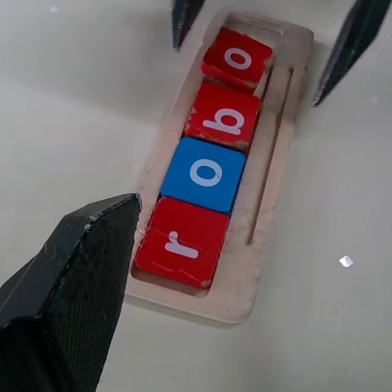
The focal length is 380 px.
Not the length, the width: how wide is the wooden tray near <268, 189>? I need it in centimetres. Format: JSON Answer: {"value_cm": 6.0}
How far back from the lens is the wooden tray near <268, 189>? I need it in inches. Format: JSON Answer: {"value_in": 6.8}
